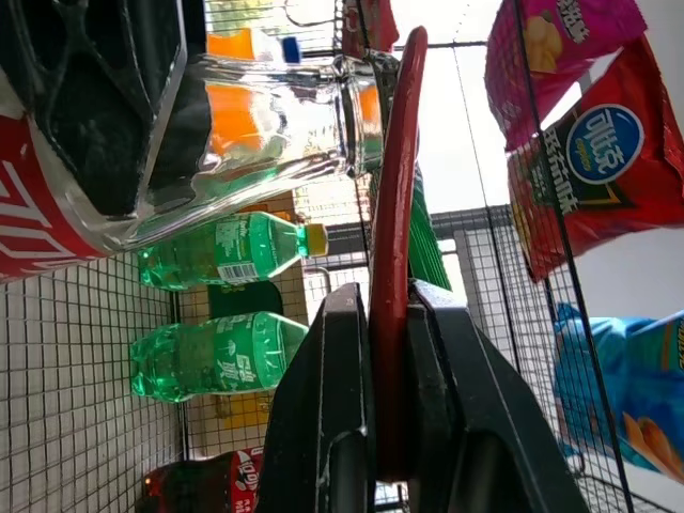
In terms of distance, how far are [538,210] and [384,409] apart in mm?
336

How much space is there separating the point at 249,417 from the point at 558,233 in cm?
33.8

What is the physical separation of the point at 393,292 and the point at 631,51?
308mm

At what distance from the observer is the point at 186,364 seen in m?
0.311

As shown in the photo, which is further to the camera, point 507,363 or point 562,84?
point 562,84

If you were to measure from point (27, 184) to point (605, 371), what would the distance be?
351mm

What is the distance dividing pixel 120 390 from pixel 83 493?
7.1 centimetres

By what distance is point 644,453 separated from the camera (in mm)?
276

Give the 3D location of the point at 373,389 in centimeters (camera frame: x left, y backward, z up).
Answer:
(-0.6, -6.9, -2.2)

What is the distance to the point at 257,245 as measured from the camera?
343mm

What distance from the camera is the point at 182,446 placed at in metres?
0.394

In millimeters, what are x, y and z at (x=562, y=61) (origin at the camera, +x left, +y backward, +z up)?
(-173, -321, 151)

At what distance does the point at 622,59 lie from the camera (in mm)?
279

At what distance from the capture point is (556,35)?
1.040ft

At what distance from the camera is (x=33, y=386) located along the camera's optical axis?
0.210 meters

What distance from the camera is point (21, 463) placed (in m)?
0.197

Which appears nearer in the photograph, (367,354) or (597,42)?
(367,354)

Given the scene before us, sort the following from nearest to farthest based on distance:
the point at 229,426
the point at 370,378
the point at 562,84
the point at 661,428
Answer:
the point at 370,378 → the point at 661,428 → the point at 562,84 → the point at 229,426

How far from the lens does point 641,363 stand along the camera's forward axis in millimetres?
278

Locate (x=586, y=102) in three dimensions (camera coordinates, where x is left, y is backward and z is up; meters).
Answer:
(-0.179, -0.300, 0.112)

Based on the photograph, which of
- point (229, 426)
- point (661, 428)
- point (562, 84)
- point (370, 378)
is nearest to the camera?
point (370, 378)

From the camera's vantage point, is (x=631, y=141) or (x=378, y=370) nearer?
(x=378, y=370)

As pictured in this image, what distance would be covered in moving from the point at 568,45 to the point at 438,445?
1.155ft
